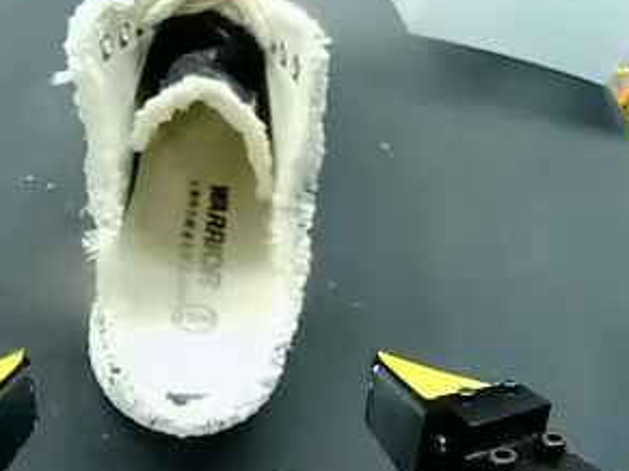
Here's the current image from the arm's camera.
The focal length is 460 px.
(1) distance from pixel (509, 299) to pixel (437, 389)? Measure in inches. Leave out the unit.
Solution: 7.1
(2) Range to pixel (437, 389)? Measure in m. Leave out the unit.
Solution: 0.087
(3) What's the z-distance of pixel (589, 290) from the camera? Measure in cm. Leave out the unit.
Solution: 26.9
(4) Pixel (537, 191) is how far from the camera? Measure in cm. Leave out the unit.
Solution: 30.0
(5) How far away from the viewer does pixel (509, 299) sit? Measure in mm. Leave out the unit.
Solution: 244
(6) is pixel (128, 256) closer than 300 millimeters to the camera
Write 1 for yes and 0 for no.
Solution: 1
